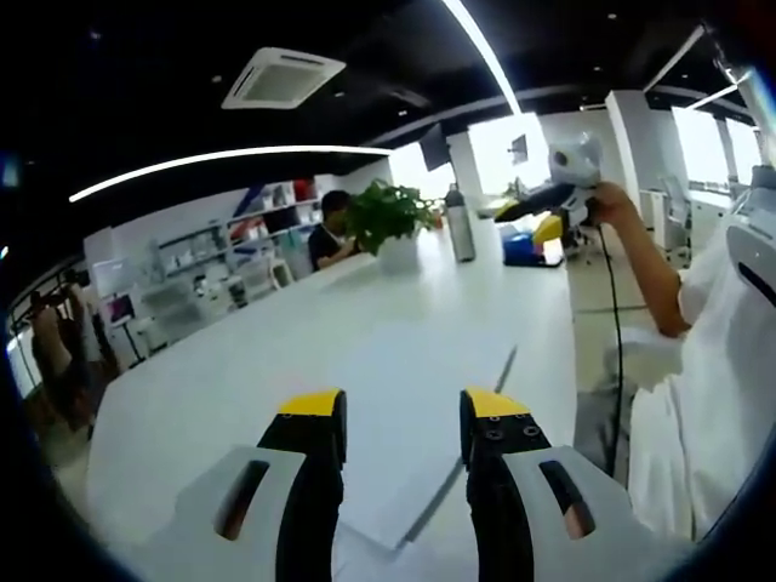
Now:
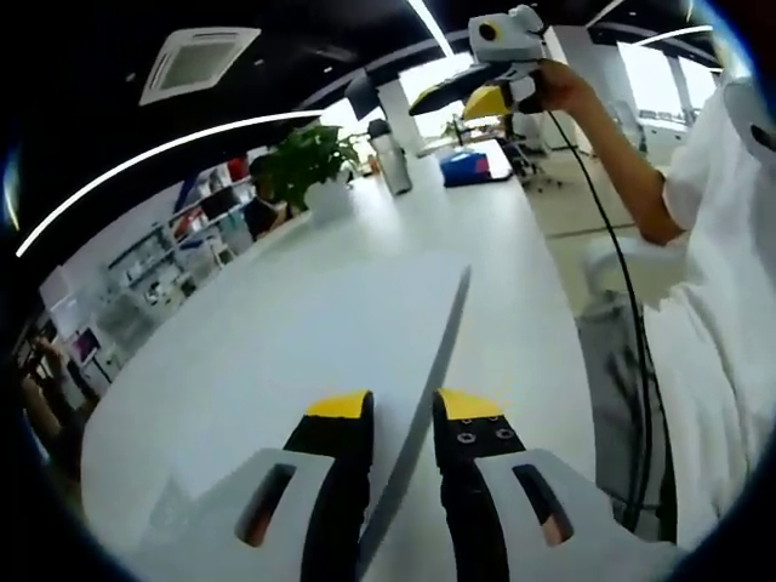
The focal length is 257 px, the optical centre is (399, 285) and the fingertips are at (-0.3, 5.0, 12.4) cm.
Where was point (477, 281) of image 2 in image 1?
[519, 358]
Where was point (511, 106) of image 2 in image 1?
[567, 229]
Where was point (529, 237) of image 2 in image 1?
[564, 326]
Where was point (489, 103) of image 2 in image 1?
[554, 234]
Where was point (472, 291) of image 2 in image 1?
[514, 367]
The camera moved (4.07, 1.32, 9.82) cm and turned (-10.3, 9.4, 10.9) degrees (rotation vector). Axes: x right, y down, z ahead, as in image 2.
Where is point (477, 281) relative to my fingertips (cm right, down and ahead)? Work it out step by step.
In image 1: (519, 358)
Lens distortion: too large to triangulate
Estimated depth ≈ 23.0 cm
Right of the camera = (x - centre x) × depth / focal length = (477 - 399) × 23.0 / 257 = 7.0 cm
Down from the camera = (y - centre y) × depth / focal length = (281 - 285) × 23.0 / 257 = -0.4 cm
Offset = (right, down, depth) - fingertips = (7.0, -0.4, 23.0) - (-0.3, 5.0, 12.4) = (7.3, -5.4, 10.6) cm
Would the fingertips close on that exact spot? no
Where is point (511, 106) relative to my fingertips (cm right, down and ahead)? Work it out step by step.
In image 1: (567, 229)
Lens distortion: too large to triangulate
Estimated depth ≈ 18.3 cm
Right of the camera ≈ 10.5 cm
Down from the camera ≈ -17.0 cm
Offset = (right, down, depth) - fingertips = (10.5, -17.0, 18.3) - (-0.3, 5.0, 12.4) = (10.8, -22.0, 5.9) cm
Would the fingertips close on that exact spot? no
